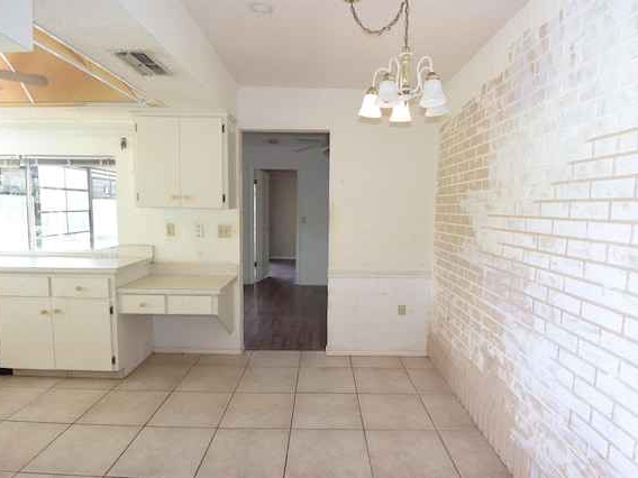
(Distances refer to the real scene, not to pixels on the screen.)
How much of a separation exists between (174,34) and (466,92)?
6.55 ft

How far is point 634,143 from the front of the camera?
1.16m

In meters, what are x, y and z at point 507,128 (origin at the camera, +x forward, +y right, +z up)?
(1.98, 1.08, 0.64)

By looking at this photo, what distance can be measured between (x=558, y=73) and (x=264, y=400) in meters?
2.62

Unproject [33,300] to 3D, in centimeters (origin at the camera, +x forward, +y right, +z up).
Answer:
(275, -221, -47)

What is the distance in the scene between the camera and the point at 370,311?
3.32 m

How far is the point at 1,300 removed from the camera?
2.76 meters

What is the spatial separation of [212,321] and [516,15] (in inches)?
127

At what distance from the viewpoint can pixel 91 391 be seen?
2.68m

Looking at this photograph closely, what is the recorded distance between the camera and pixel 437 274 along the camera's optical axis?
3.11 meters

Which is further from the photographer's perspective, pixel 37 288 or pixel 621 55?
pixel 37 288

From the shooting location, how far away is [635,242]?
1.14 meters

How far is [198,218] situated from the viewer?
3244mm

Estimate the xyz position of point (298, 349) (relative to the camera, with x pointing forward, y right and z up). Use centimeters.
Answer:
(347, -20, -110)

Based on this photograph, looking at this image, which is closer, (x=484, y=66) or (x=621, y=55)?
(x=621, y=55)

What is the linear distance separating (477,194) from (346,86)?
156 cm

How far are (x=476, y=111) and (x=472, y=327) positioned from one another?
1.48 m

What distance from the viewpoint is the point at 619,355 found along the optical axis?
1.19 meters

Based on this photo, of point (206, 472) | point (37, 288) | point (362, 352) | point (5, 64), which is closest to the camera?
point (206, 472)

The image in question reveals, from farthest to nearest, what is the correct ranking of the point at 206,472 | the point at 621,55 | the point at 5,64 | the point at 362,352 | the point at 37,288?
the point at 362,352 → the point at 37,288 → the point at 5,64 → the point at 206,472 → the point at 621,55

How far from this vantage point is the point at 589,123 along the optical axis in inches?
53.3

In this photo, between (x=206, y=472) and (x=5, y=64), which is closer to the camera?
(x=206, y=472)

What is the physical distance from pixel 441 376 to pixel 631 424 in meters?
1.84
